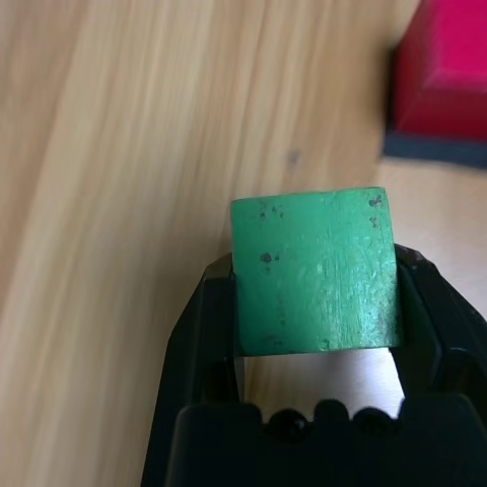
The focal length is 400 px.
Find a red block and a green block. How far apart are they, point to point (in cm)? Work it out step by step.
Red block: pixel (475, 65), depth ≈ 13.0 cm
Green block: pixel (315, 256), depth ≈ 10.1 cm
Difference across the image ≈ 8.4 cm
Depth difference = 13.0 - 10.1 = 2.9 cm
Distance = sqrt(difference across the image^2 + depth difference^2) = sqrt(8.4^2 + 2.9^2) = 8.9 cm
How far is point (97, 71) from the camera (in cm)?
17.5
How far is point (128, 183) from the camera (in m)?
0.165
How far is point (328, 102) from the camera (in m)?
0.169
